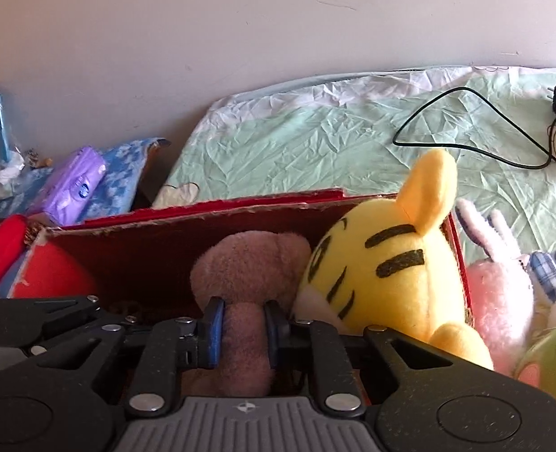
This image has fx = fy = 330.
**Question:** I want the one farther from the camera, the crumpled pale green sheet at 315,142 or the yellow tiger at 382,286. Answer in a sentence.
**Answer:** That's the crumpled pale green sheet.

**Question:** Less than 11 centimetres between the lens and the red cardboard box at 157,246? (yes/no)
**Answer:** No

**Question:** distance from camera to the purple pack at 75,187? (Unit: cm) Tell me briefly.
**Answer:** Somewhere near 48 centimetres.

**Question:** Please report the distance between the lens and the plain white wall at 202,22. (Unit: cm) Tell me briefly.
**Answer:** Depth: 47 centimetres.

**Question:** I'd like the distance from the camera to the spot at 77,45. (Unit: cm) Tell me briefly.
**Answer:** Roughly 51 centimetres.

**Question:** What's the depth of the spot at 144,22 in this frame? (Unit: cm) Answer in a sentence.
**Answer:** It's about 48 centimetres away.

